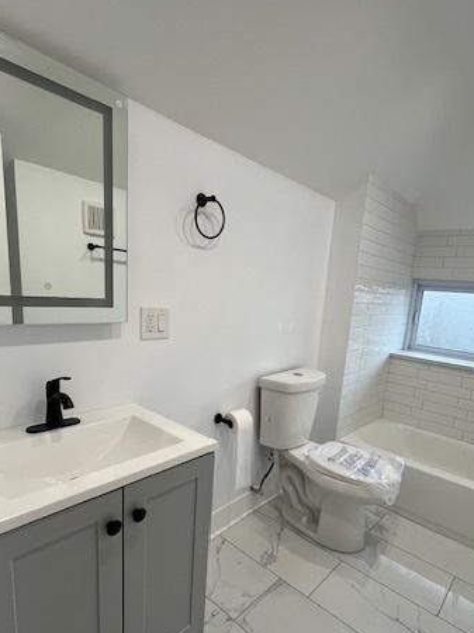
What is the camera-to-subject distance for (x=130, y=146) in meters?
1.43

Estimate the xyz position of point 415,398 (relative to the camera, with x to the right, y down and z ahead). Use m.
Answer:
(1.37, 0.64, 2.68)

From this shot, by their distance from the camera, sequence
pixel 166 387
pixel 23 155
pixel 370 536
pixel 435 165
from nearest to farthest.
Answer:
1. pixel 23 155
2. pixel 166 387
3. pixel 370 536
4. pixel 435 165

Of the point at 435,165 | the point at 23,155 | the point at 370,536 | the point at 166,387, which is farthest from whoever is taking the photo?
the point at 435,165

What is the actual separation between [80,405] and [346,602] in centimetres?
141

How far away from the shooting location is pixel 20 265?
46.0 inches

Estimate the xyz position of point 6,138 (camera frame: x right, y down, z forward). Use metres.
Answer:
(-0.62, -0.47, 1.14)

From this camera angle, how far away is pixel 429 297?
2.91 metres

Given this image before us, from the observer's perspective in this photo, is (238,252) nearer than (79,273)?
No

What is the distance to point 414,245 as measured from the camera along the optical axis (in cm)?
283

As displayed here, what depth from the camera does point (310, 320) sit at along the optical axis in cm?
234

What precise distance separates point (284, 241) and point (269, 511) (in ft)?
5.24

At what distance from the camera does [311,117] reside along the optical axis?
67.4 inches

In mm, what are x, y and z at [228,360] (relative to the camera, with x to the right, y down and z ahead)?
(-37, 235, 1857)

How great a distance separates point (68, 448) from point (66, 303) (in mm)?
459

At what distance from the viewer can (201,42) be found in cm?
131

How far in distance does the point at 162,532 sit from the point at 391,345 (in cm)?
234

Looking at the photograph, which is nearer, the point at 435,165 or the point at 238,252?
the point at 238,252

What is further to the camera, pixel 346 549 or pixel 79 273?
pixel 346 549

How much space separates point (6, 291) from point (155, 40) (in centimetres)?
87

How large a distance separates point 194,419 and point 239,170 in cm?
116

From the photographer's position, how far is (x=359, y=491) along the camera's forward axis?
1.64m

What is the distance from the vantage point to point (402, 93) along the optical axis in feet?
5.60
